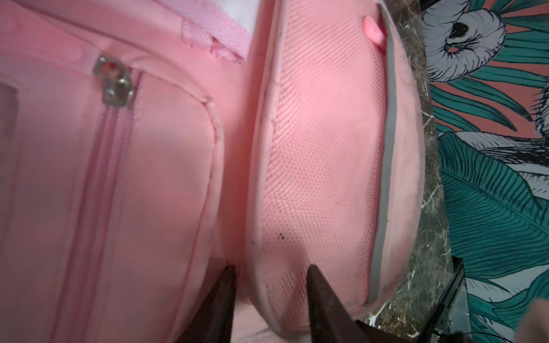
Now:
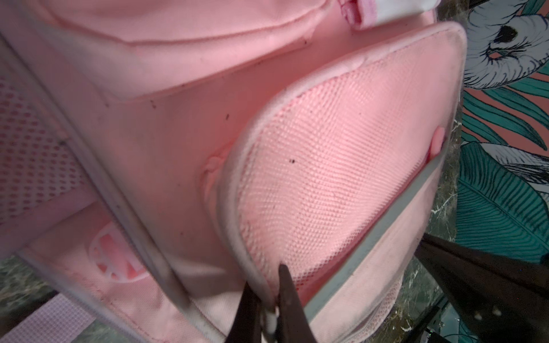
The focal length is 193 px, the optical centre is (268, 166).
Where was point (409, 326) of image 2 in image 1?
[416, 331]
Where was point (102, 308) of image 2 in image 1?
out of view
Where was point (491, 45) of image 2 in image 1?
[447, 41]
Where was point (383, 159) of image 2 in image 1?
[327, 170]
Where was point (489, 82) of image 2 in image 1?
[452, 74]
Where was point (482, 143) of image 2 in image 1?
[457, 132]
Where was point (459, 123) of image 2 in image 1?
[431, 116]
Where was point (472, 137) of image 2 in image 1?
[447, 128]
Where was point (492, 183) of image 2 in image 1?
[473, 169]
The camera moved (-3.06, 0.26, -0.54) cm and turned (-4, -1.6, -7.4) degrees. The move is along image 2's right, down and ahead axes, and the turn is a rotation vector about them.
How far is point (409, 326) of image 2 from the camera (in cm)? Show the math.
In image 1: (416, 331)
Lens distortion: small, but non-square pixels can throw off triangulation
Estimated depth ≈ 39.8 cm
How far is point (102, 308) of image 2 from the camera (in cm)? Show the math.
In image 1: out of view, so can't triangulate
Estimated depth ≈ 11.2 cm
